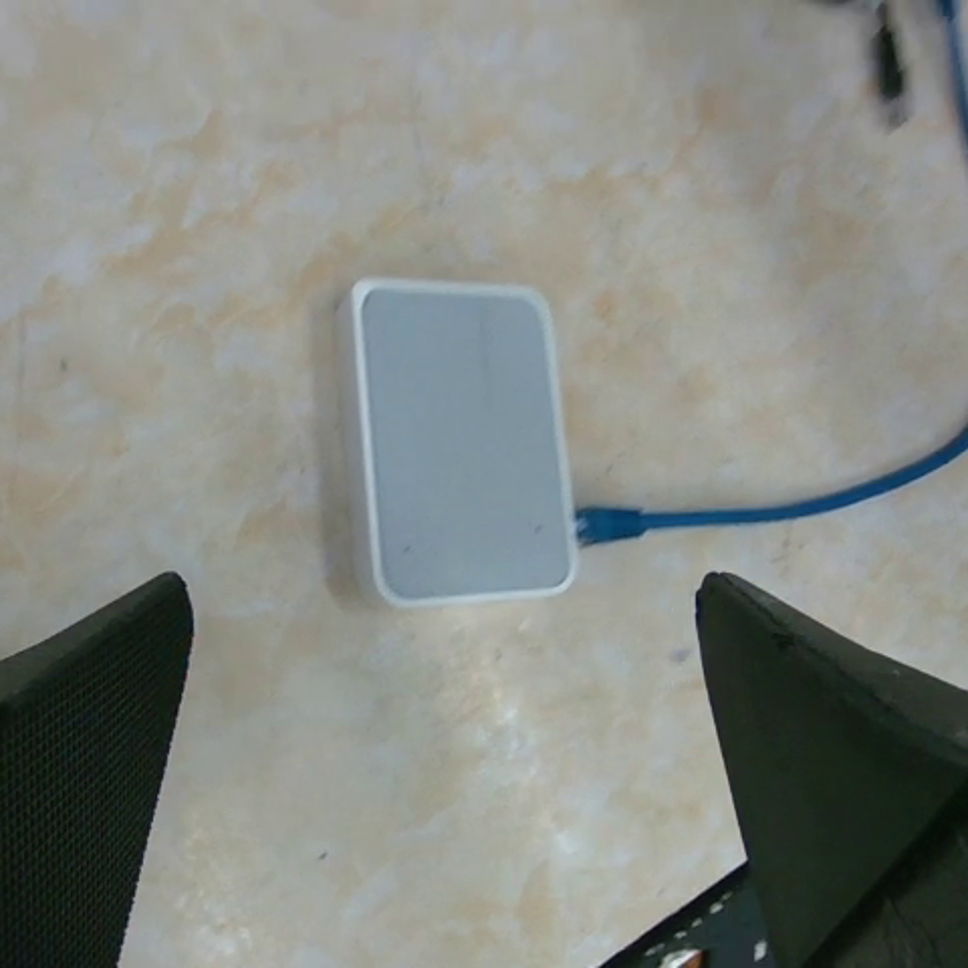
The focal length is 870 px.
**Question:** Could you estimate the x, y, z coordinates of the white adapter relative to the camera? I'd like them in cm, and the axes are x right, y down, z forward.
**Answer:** 0.4, -0.9, 27.6

